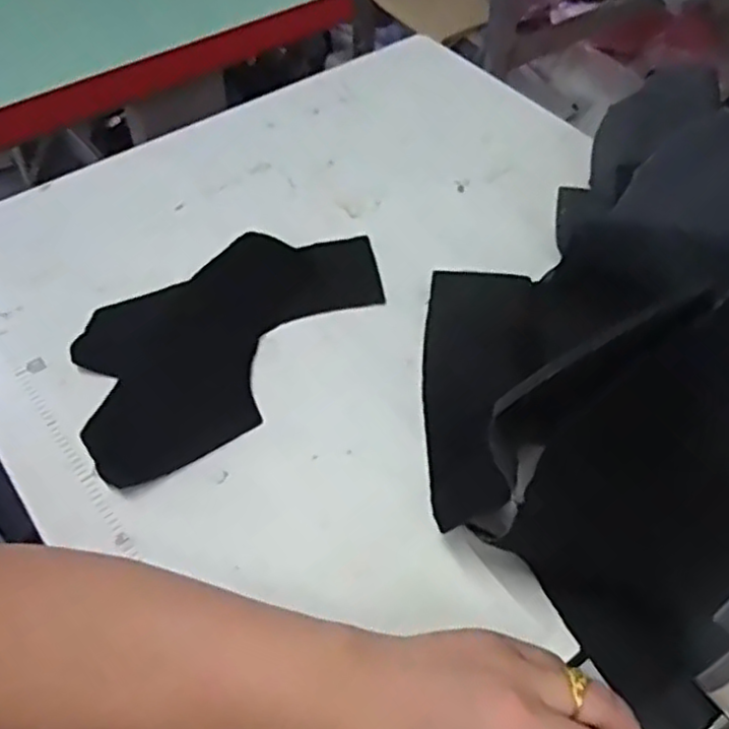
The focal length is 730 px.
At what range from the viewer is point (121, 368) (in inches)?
18.59

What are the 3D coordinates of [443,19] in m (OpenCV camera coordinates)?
(0.132, -0.578, 1.224)

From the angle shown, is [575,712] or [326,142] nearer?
[575,712]

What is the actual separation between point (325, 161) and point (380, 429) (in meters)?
0.27

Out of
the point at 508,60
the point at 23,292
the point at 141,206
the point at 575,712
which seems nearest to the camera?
the point at 575,712

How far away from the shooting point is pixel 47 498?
1.374ft

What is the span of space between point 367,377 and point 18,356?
0.23 metres

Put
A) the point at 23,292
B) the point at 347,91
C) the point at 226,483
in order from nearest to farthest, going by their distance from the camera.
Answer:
1. the point at 226,483
2. the point at 23,292
3. the point at 347,91

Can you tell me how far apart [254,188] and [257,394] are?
0.684ft

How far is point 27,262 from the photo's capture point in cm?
52.9

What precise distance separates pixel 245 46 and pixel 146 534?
547 millimetres

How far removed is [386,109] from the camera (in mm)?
654

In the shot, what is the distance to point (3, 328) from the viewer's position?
50.0 cm

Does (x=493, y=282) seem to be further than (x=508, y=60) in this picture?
No

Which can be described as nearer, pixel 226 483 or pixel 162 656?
pixel 162 656

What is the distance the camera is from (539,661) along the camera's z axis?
1.023ft

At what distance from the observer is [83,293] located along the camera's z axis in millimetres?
511

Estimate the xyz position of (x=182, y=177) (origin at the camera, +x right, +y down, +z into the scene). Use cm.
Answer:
(-15.0, -15.4, 59.9)

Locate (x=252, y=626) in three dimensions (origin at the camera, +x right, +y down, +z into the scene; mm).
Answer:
(-51, 118, 328)

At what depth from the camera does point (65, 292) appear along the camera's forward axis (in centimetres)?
51.1

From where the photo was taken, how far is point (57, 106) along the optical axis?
0.67 m

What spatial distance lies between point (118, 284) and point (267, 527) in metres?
0.22

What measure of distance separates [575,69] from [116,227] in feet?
4.22
